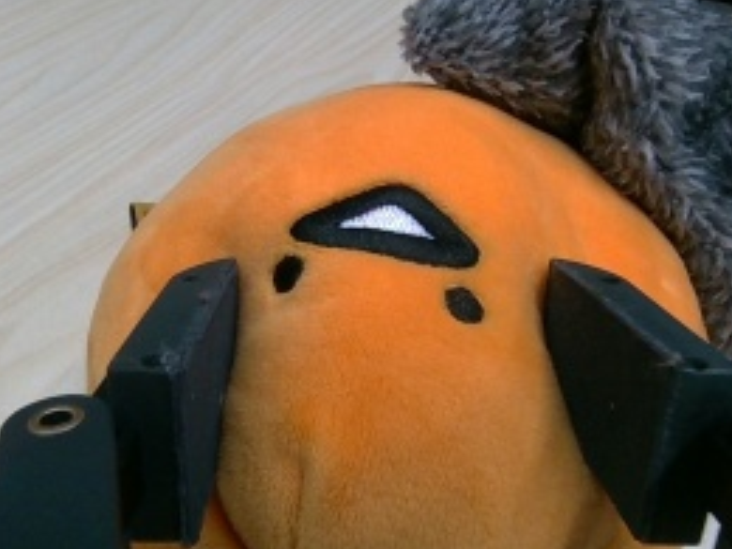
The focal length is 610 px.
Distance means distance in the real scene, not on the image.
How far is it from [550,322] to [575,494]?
0.89 inches

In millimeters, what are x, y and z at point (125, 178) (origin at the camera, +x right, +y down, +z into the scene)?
(-99, -40, 247)

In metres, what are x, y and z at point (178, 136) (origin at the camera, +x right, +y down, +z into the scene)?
(-0.084, -0.062, 0.270)

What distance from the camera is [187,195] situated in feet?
0.345

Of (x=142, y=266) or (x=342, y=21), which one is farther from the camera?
(x=342, y=21)

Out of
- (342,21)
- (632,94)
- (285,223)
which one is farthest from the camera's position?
(342,21)

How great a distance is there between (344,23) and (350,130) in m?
0.287

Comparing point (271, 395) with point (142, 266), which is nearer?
point (271, 395)

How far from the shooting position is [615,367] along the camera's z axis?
75mm

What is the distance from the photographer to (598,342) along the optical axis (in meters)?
0.078

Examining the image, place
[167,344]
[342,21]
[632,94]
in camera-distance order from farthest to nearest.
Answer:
1. [342,21]
2. [632,94]
3. [167,344]

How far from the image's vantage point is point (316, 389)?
0.076 meters

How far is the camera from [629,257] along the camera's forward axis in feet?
0.340

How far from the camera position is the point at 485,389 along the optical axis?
7.8cm

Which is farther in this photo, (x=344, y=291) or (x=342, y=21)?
(x=342, y=21)

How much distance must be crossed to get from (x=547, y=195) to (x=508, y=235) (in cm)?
1.5

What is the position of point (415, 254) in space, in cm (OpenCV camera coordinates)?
(0.7, -0.3, 8.5)

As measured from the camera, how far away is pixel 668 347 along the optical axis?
0.067 m

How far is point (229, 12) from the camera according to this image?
358 mm

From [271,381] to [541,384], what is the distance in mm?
36

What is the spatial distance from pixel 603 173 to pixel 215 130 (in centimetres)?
19.0

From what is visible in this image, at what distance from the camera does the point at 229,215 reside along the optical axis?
95 millimetres
